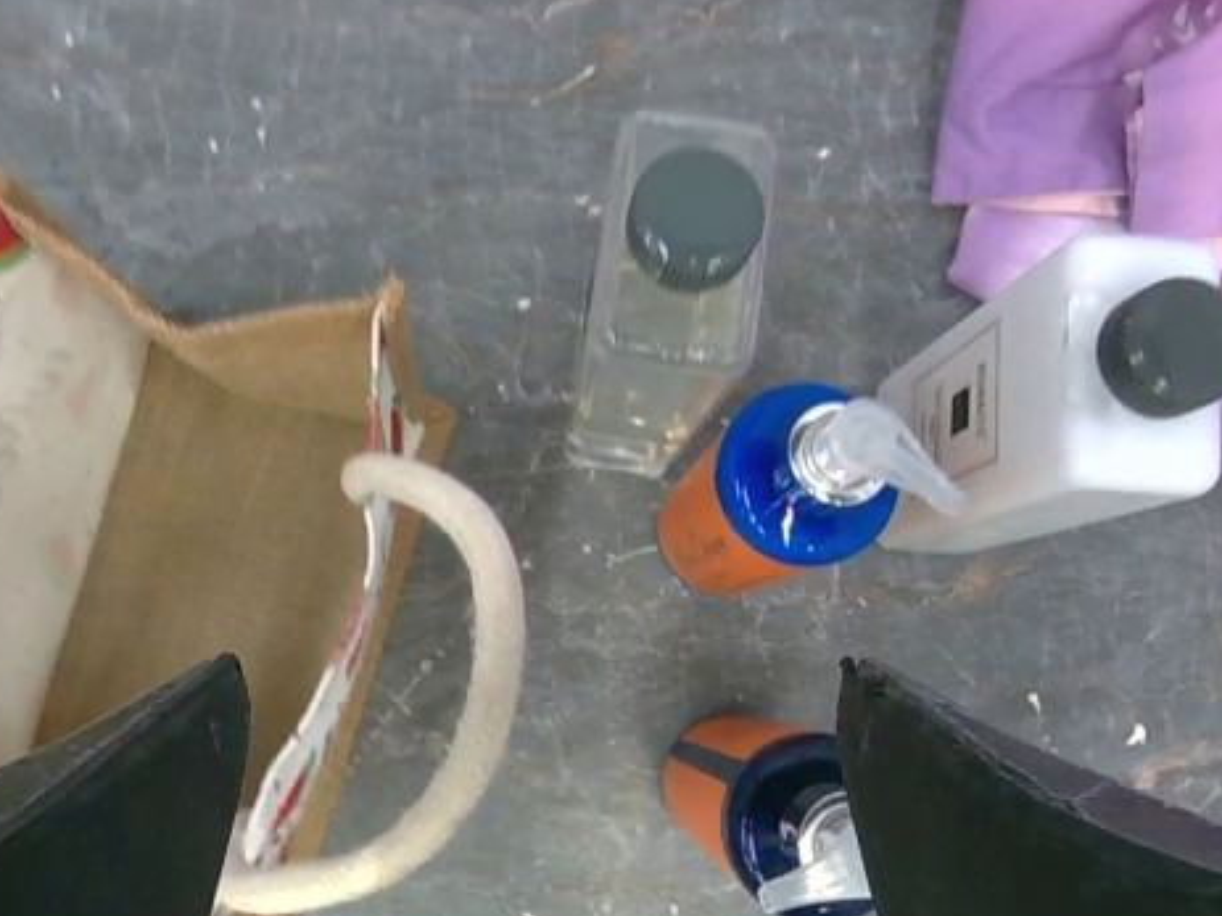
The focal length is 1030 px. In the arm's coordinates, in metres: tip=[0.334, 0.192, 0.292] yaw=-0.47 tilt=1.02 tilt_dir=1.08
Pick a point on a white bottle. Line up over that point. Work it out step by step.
White bottle: at (1064, 405)
Spot straight below the gripper: (532, 700)
Error right in the image ≈ 0.151 m
Error up in the image ≈ 0.082 m
Image right, in the arm's axes = (cos(yaw), sin(yaw)) = (cos(-0.47), sin(-0.47)) = (0.892, -0.453)
Image up, in the arm's axes = (-sin(yaw), cos(yaw)) = (0.453, 0.892)
Move = error right × image right + error up × image up = 0.151 × (0.892, -0.453) + 0.082 × (0.453, 0.892) = (0.172, 0.005) m
Target = tip + move = (0.334, 0.192) + (0.172, 0.005) = (0.506, 0.197) m
Distance to move = √(0.172² + 0.005²) = 0.172 m
Lined up to begin with (within 0.02 m)? 0.172 ≥ 0.02, so no
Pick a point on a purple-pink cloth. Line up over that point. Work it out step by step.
Purple-pink cloth: at (1170, 88)
Spot straight below the gripper: (532, 700)
Error right in the image ≈ 0.262 m
Error up in the image ≈ 0.248 m
Image right, in the arm's axes = (cos(yaw), sin(yaw)) = (cos(-0.47), sin(-0.47)) = (0.892, -0.453)
Image up, in the arm's axes = (-sin(yaw), cos(yaw)) = (0.453, 0.892)
Move = error right × image right + error up × image up = 0.262 × (0.892, -0.453) + 0.248 × (0.453, 0.892) = (0.346, 0.103) m
Target = tip + move = (0.334, 0.192) + (0.346, 0.103) = (0.680, 0.295) m
Distance to move = √(0.346² + 0.103²) = 0.361 m
Lined up to begin with (within 0.02 m)? 0.361 ≥ 0.02, so no
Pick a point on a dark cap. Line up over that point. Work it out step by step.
Dark cap: at (1175, 344)
Spot straight below the gripper: (532, 700)
Error right in the image ≈ 0.168 m
Error up in the image ≈ 0.092 m
Image right, in the arm's axes = (cos(yaw), sin(yaw)) = (cos(-0.47), sin(-0.47)) = (0.892, -0.453)
Image up, in the arm's axes = (-sin(yaw), cos(yaw)) = (0.453, 0.892)
Move = error right × image right + error up × image up = 0.168 × (0.892, -0.453) + 0.092 × (0.453, 0.892) = (0.192, 0.006) m
Target = tip + move = (0.334, 0.192) + (0.192, 0.006) = (0.526, 0.198) m
Distance to move = √(0.192² + 0.006²) = 0.192 m
Lined up to begin with (within 0.02 m)? 0.192 ≥ 0.02, so no
